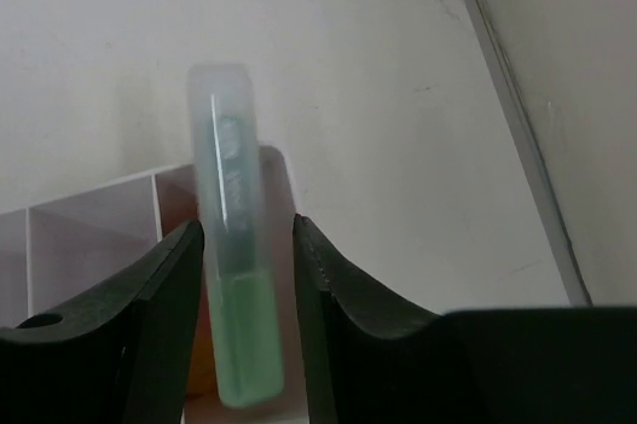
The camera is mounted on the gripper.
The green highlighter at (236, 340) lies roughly three centimetres from the fingertips.
